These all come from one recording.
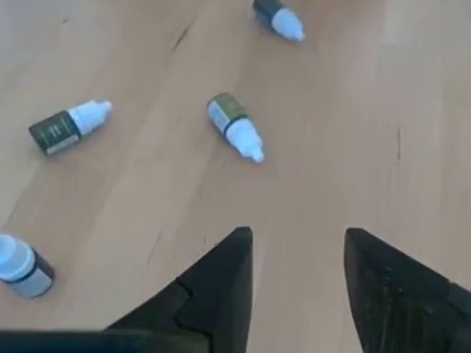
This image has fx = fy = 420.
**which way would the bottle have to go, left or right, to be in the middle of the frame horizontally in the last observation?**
Right.

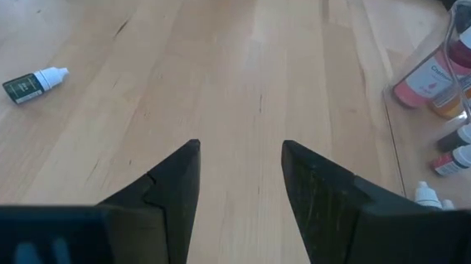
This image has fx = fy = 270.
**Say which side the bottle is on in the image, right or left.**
Left.

